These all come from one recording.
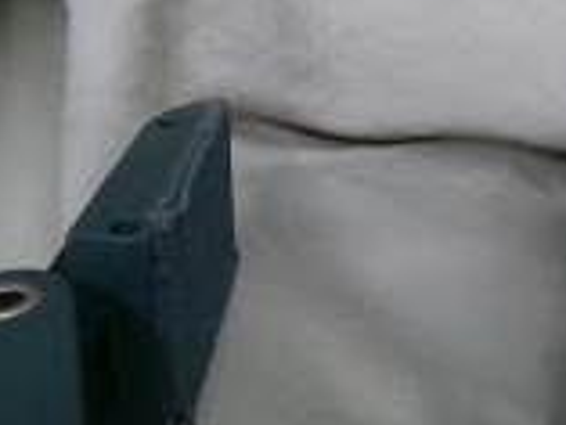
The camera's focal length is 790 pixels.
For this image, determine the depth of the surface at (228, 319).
The depth of the surface at (228, 319) is 9.8 cm.
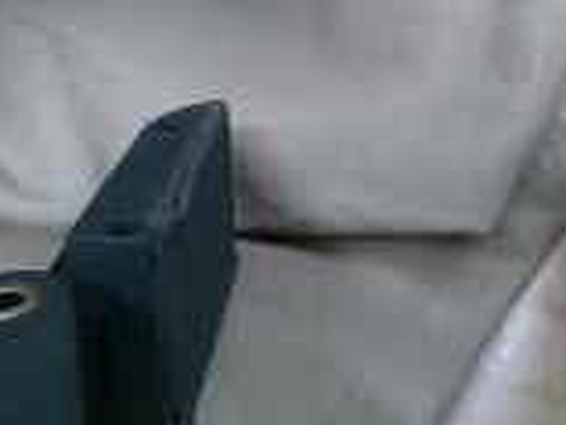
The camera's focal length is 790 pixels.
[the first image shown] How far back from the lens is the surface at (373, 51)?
Measured from the camera, the surface at (373, 51) is 11.0 cm away.
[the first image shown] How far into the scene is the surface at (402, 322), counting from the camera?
Relative to the camera, the surface at (402, 322) sits at a depth of 9.4 cm.
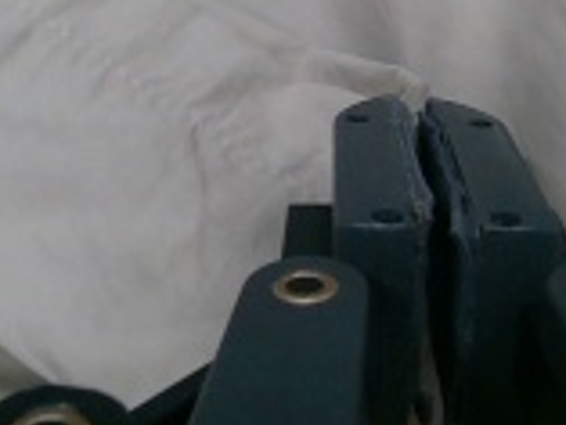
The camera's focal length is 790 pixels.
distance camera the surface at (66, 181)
The surface at (66, 181) has a depth from the camera of 12.2 cm.
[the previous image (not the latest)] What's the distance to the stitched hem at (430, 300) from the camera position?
The stitched hem at (430, 300) sits 9.3 cm from the camera.
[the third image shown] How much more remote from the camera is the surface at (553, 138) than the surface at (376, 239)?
The surface at (553, 138) sits deeper in the scene than the surface at (376, 239), by 3.6 cm.
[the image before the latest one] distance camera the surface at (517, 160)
The surface at (517, 160) sits 9.5 cm from the camera.
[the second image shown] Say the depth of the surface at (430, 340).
Looking through the camera, the surface at (430, 340) is about 9.1 cm away.
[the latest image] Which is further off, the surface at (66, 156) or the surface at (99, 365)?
When the surface at (66, 156) and the surface at (99, 365) are compared by camera distance, the farther is the surface at (66, 156).
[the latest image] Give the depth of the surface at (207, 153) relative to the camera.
From where the picture was taken, the surface at (207, 153) is about 12.1 cm away.
